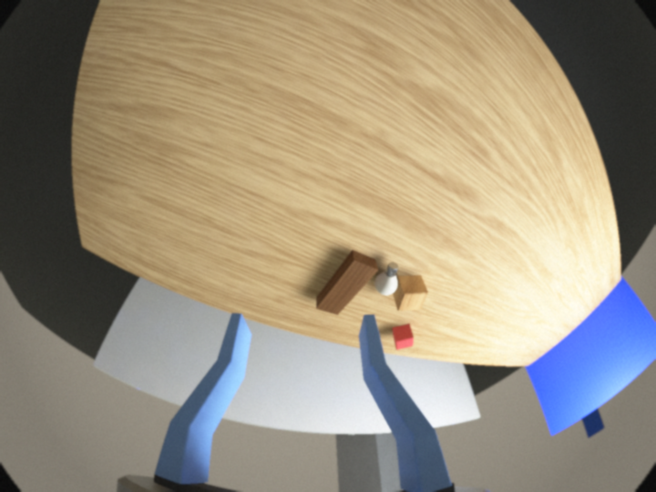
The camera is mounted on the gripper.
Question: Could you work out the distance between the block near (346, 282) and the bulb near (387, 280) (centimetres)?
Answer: About 5.0 cm

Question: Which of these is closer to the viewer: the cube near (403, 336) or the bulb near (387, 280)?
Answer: The bulb

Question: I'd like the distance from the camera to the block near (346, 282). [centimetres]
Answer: About 29.2 cm

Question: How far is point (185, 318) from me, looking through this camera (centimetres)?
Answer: About 60.6 cm

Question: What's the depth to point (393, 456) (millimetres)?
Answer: About 1288 mm

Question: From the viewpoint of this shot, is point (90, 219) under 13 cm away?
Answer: Nope

